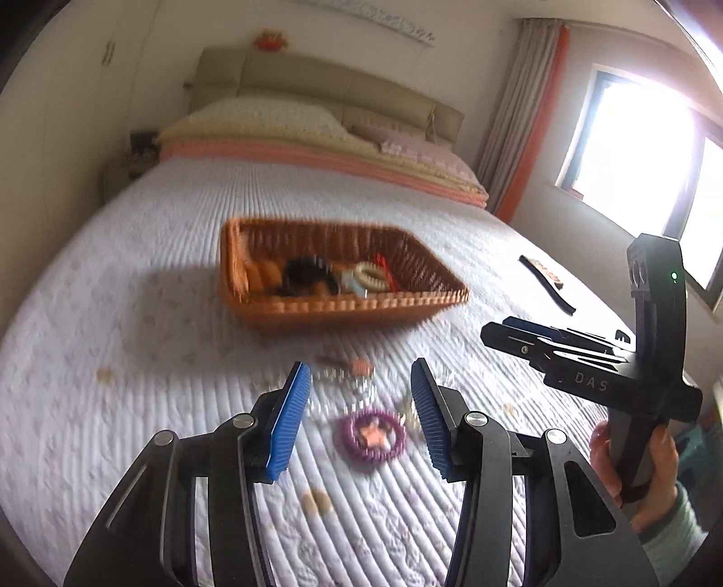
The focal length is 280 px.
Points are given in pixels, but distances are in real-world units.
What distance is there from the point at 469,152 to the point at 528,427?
2431mm

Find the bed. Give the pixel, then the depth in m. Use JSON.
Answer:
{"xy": [135, 316], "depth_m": 0.226}

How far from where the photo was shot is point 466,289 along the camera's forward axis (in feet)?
1.12

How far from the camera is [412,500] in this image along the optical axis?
173 millimetres

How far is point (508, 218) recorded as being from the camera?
2.01 meters

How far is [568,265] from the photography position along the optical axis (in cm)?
157.7

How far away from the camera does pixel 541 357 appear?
0.14 m

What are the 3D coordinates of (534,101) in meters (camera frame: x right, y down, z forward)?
(1.380, -1.579, 1.467)

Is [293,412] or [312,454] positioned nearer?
[293,412]

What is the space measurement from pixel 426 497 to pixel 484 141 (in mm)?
2647

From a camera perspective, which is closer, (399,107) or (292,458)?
(292,458)

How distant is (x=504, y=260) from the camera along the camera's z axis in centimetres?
76.1

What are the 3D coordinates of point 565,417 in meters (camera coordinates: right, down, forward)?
(0.280, 0.162, 0.281)

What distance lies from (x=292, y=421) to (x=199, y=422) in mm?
140

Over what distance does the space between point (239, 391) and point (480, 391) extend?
0.838 ft

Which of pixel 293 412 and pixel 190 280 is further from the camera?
pixel 190 280

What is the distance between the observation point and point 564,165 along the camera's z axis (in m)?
1.49

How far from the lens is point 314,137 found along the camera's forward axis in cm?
102.7

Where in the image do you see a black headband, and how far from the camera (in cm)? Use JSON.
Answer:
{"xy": [546, 282], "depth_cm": 70.5}

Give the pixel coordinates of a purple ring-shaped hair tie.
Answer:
[371, 437]
